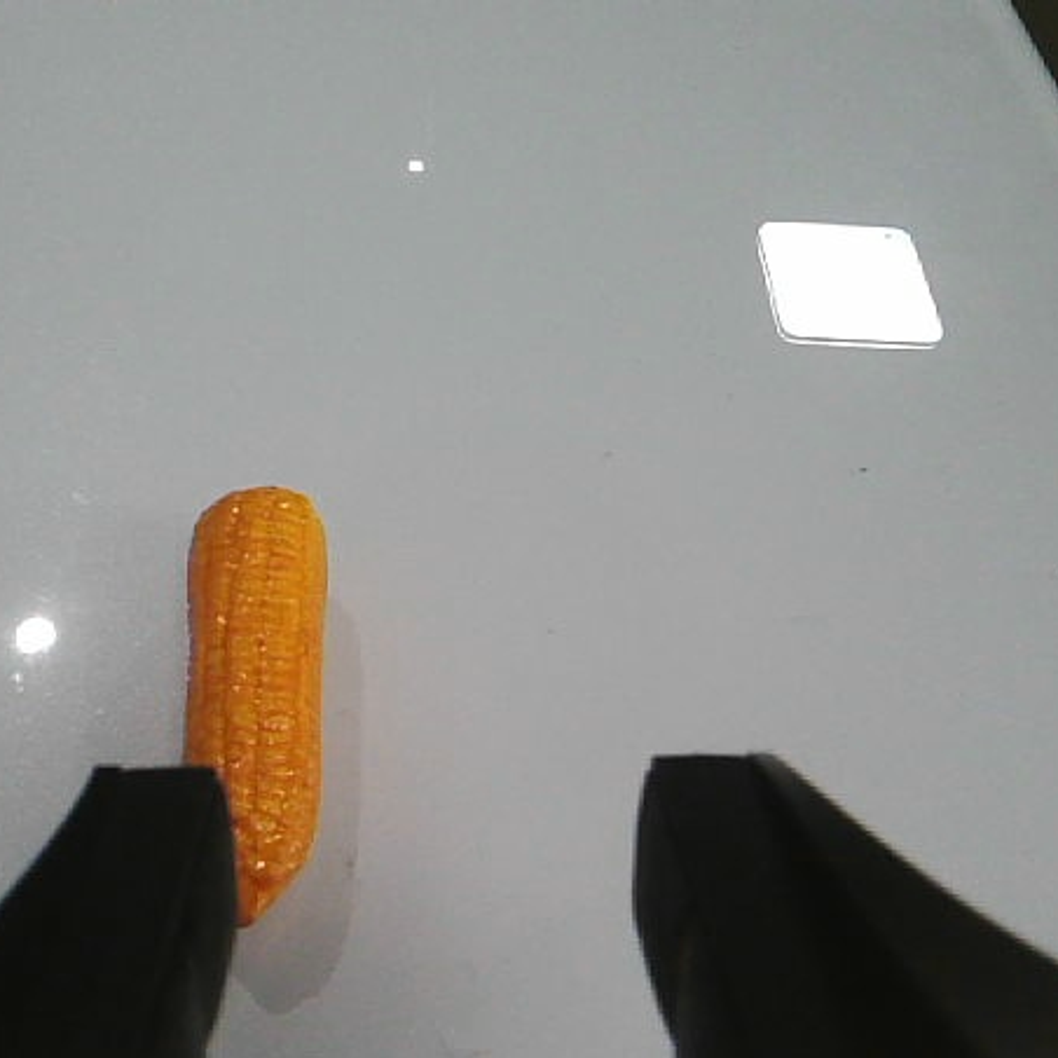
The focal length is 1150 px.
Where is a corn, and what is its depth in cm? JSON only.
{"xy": [258, 560], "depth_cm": 34.9}
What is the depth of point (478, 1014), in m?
0.319
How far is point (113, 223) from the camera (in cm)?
49.7
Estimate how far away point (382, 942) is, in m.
0.329
